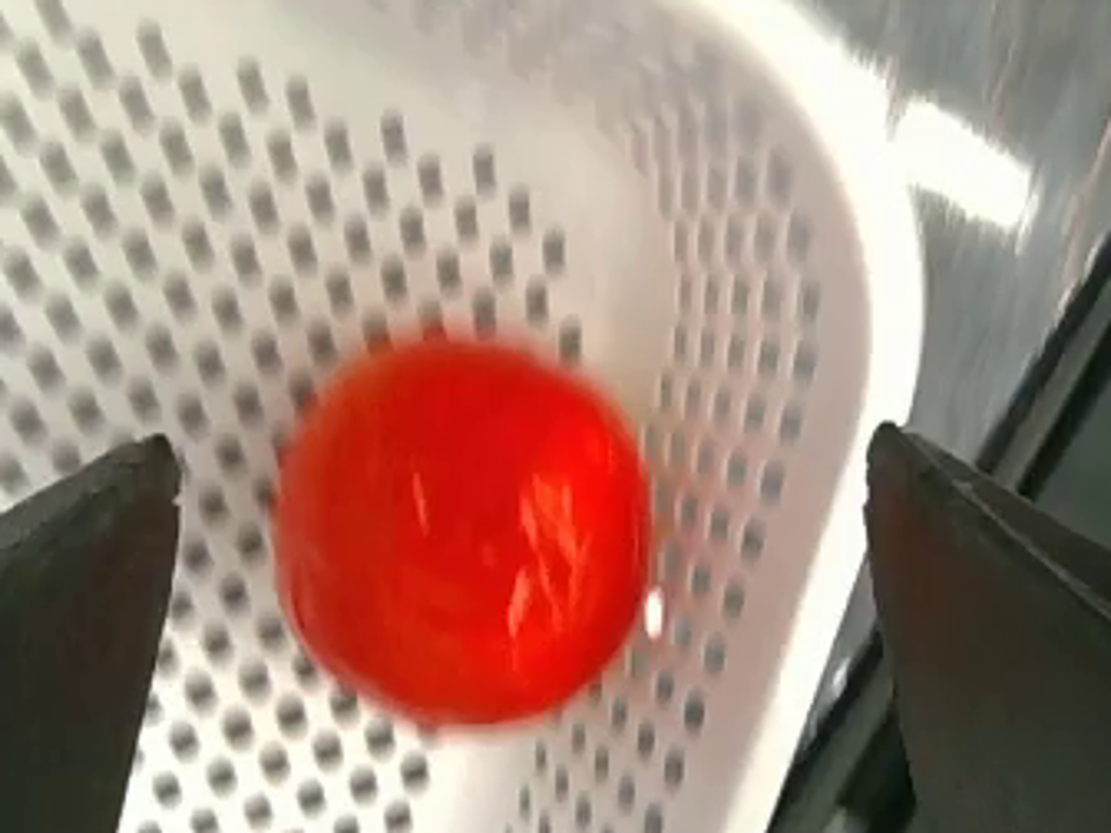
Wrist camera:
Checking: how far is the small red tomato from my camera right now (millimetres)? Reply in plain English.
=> 230 mm or so.
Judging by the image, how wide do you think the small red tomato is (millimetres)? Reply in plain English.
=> roughly 71 mm
